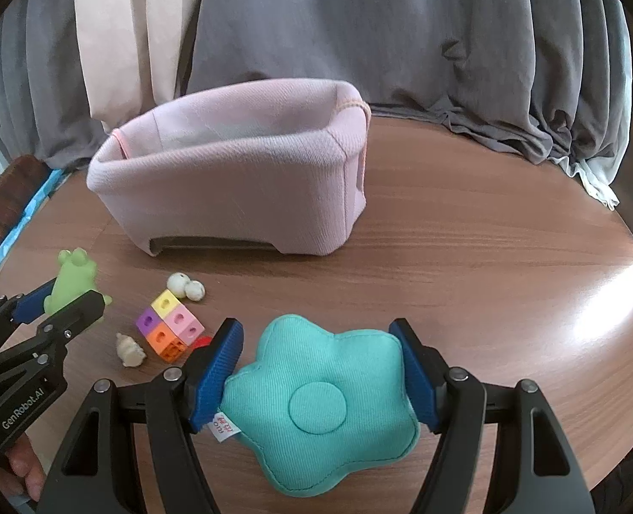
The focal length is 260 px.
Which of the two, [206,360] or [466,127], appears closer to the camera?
[206,360]

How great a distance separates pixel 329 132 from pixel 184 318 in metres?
0.152

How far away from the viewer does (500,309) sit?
17.4cm

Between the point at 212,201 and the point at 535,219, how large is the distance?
1.174 feet

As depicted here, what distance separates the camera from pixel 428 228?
23.6cm

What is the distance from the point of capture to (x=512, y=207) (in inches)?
10.19

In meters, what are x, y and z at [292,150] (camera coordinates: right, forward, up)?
(-0.013, 0.129, 0.055)

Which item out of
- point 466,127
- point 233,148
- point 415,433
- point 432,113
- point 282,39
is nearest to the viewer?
point 415,433

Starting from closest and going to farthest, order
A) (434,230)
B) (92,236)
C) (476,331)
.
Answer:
(476,331), (434,230), (92,236)

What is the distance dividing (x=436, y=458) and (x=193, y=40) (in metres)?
0.579

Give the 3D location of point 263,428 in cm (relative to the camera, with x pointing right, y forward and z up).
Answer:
(-1.8, 7.6, -6.0)

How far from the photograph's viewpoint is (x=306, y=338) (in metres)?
0.096

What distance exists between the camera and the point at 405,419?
7.8 centimetres

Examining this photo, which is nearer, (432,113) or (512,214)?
(512,214)

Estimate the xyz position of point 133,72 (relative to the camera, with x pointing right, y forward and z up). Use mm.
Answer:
(-349, 311, 349)

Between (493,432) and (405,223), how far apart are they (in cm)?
20.0

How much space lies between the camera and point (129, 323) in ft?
0.583

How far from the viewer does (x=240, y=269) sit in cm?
21.3

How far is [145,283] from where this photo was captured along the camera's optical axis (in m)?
0.206

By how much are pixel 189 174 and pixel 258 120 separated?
126mm

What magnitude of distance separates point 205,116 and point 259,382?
0.256m

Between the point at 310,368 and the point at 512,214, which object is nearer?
the point at 310,368

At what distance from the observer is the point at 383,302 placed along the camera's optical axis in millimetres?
188
